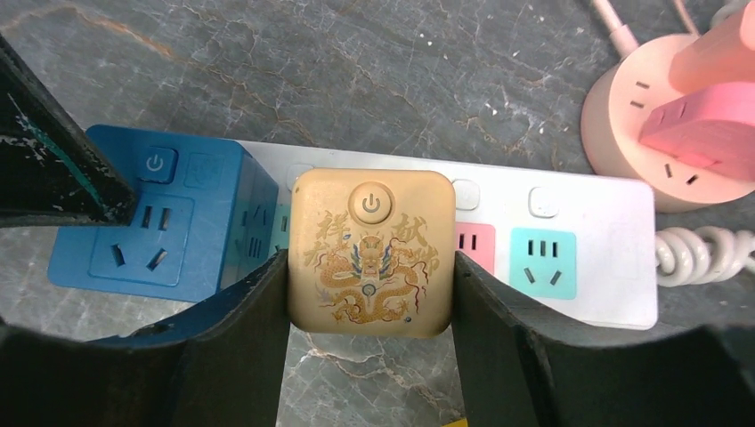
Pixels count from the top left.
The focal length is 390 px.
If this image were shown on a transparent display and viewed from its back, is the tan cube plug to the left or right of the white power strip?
right
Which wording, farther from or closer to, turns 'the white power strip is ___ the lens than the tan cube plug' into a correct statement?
farther from
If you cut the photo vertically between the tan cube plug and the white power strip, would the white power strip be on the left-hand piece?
no
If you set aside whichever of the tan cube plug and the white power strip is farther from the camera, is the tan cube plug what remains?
yes
